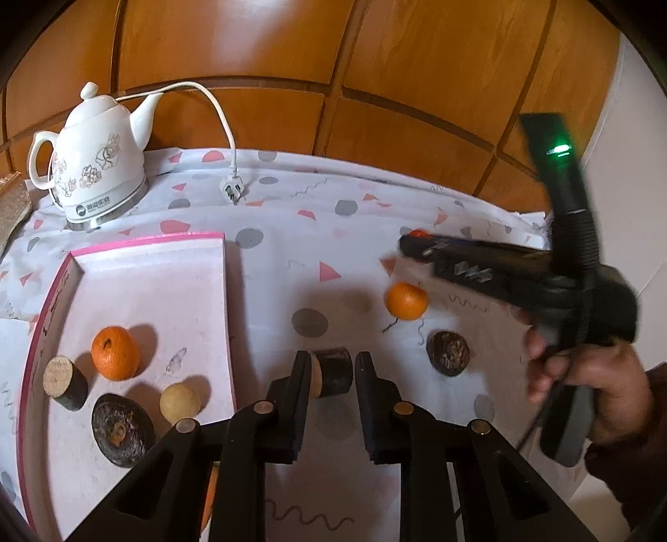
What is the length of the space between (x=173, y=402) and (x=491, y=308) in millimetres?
362

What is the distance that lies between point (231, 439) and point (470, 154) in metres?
0.592

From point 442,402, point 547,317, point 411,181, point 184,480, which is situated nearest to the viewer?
point 184,480

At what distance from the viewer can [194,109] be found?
28.6cm

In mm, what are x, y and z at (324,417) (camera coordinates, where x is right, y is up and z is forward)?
(-5, -87, 162)

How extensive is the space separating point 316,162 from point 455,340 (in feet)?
1.136

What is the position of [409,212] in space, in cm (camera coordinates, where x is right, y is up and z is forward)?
(11.7, 11.7, 35.8)

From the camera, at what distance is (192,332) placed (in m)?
0.176

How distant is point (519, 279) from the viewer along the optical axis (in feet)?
0.292

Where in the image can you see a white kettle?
(94, 179)

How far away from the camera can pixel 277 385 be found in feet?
0.312

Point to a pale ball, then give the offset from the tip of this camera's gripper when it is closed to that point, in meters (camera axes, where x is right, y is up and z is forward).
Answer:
(180, 401), offset (-0.090, -0.031, -0.007)

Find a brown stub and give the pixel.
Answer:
(64, 381)

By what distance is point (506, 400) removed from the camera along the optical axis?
0.203 m

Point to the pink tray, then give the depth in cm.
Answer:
(187,300), 19.3 cm

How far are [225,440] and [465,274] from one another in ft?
0.391

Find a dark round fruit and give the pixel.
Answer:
(121, 429)

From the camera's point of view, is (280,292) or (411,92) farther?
(411,92)

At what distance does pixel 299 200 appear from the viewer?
321mm

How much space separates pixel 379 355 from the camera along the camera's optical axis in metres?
0.208

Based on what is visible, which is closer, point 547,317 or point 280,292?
point 547,317

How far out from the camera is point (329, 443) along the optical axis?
0.150m
